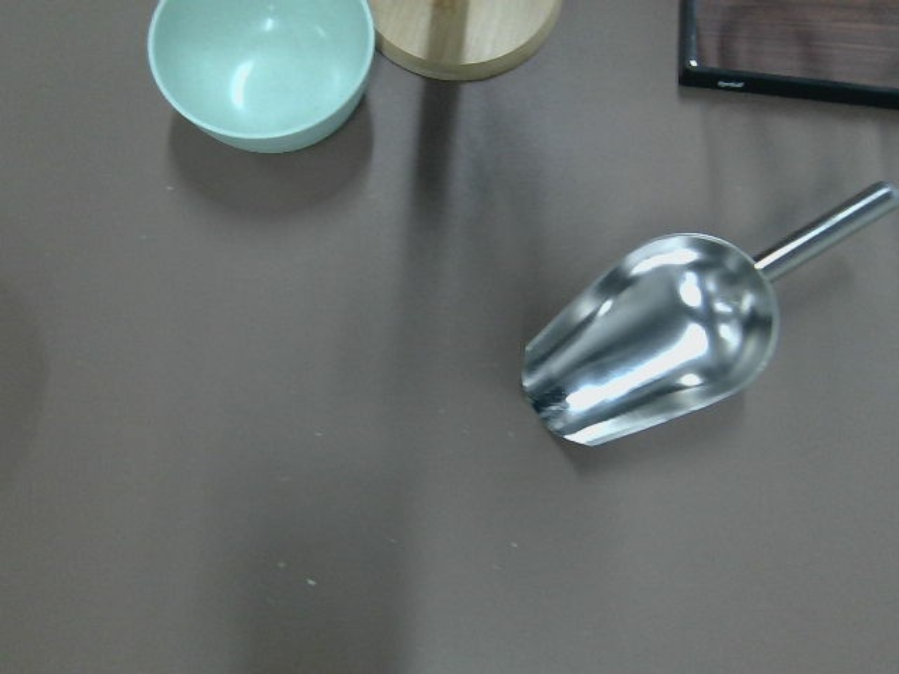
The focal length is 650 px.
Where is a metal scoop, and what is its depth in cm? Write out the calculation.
Position in the image: (659, 337)
Edge pixels: (682, 234), (754, 377)
Span in pixels = √((754 - 682)² + (377 - 234)²) = 160 px
Physical span ≈ 9.2 cm
Distance = focal length · physical span / span in pixels = 650 · 9.2 / 160 = 37.4 cm
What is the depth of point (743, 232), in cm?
42.0
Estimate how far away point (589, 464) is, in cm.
38.5
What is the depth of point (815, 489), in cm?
38.3
